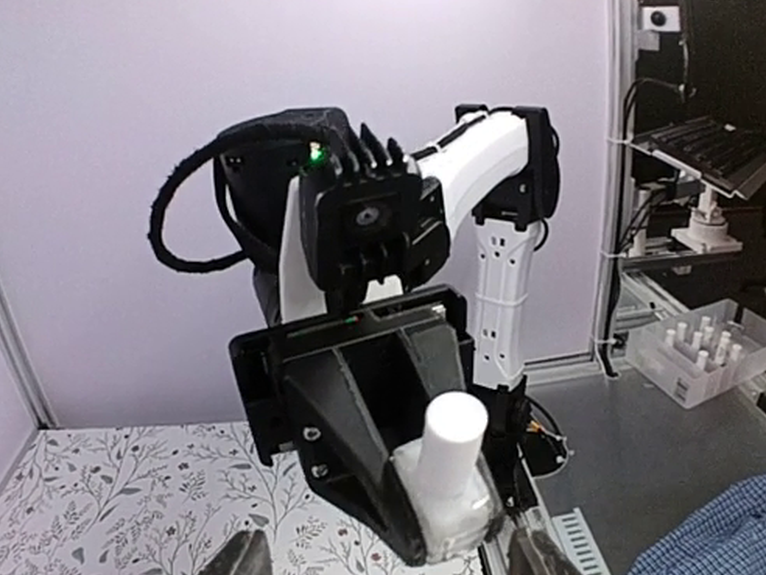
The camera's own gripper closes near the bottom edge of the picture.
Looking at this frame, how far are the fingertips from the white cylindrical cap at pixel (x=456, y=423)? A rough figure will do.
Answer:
4 centimeters
